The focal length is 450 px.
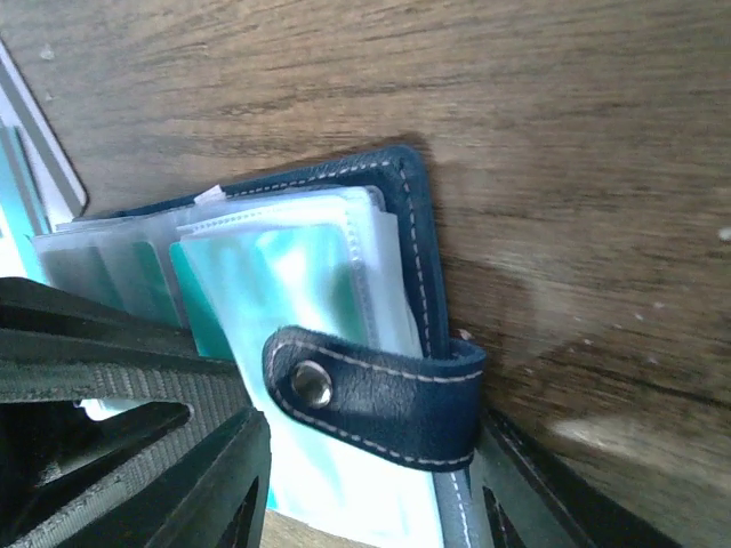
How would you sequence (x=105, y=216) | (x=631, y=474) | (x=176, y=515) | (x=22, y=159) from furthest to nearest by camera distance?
(x=22, y=159) > (x=105, y=216) > (x=631, y=474) > (x=176, y=515)

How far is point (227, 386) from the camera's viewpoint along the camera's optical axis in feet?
0.378

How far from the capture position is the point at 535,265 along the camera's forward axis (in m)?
0.079

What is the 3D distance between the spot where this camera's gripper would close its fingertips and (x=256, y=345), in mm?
36

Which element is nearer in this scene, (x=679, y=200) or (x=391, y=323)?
(x=679, y=200)

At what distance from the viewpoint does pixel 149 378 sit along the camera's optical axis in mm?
108

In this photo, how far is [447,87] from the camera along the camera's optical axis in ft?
0.256

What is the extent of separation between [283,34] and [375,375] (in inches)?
2.89

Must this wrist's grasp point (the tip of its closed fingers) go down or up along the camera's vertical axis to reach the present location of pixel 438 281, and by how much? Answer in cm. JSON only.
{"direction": "up", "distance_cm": 3.3}

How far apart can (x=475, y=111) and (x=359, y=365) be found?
1.94 inches

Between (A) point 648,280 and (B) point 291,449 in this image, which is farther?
(B) point 291,449

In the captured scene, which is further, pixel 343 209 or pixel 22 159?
pixel 22 159

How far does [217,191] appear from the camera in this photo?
120 millimetres

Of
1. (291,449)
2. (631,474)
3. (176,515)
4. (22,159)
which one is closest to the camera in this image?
(176,515)

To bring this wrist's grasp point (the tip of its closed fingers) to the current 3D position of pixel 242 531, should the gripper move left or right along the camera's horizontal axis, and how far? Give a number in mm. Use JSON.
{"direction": "left", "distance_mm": 24}

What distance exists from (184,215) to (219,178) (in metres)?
0.014

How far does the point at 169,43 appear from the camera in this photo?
0.382ft

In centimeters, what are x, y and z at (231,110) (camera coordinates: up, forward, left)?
(4.1, 11.1, 3.3)

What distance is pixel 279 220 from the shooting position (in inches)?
3.81

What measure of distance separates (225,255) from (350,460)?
2.29 inches

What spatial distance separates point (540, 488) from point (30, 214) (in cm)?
24.0

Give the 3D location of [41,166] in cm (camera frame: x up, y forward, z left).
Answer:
(4.6, 18.6, 13.6)

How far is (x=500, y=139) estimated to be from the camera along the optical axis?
0.248ft

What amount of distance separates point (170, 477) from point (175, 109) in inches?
3.92

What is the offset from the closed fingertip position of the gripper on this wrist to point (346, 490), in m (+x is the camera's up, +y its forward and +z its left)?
(-0.021, 0.018, 0.006)

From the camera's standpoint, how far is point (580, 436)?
0.084 meters

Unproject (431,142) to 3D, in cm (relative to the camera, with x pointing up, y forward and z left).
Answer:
(2.5, 8.3, -1.3)
